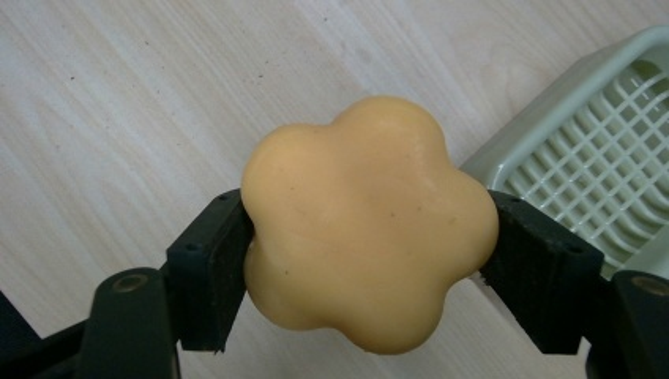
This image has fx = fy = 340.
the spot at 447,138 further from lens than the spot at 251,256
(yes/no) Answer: yes
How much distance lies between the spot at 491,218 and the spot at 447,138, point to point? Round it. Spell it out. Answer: ten centimetres
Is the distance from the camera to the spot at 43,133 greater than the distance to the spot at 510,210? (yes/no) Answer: yes
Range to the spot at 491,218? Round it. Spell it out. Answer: eight centimetres
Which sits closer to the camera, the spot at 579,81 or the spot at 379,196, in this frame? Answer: the spot at 379,196
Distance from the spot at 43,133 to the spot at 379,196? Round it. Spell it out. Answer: seventeen centimetres
